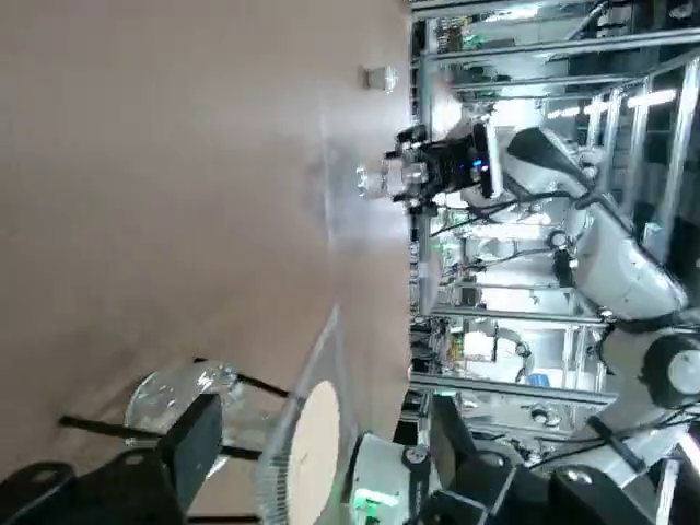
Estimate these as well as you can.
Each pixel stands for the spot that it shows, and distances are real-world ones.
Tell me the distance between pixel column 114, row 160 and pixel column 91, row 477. approx. 20.8 cm
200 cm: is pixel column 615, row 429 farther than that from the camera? nope
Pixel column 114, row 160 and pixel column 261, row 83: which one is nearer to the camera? pixel column 114, row 160
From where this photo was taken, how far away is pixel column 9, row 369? approx. 20.2 cm
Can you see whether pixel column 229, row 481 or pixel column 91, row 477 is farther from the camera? pixel column 229, row 481
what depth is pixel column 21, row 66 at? approx. 20.2 cm
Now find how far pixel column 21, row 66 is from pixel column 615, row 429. approx. 88.1 cm
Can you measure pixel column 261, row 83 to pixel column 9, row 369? approx. 32.8 cm
